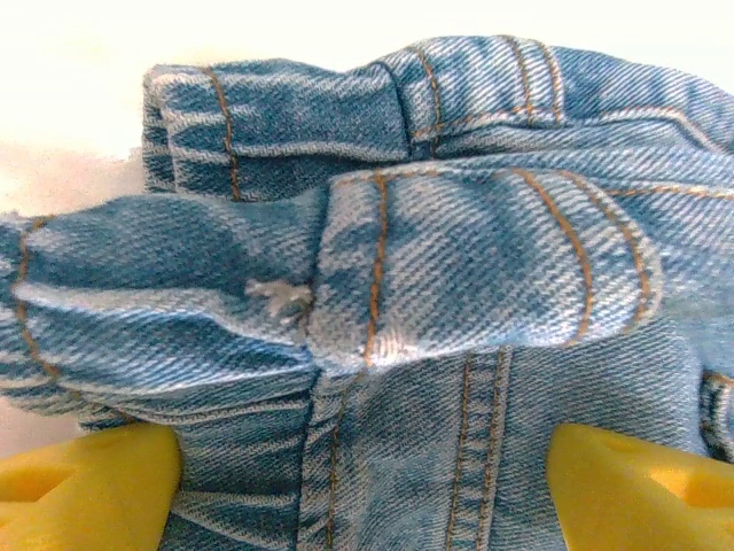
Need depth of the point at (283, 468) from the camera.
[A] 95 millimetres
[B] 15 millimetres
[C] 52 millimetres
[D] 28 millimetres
A
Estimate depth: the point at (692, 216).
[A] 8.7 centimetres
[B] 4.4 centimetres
A
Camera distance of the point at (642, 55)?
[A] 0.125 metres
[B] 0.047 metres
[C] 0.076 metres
A
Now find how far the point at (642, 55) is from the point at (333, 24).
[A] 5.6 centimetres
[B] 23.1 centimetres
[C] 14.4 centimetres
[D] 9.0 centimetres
D
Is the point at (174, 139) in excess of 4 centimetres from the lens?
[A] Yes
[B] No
A
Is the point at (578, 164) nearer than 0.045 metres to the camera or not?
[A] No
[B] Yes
A
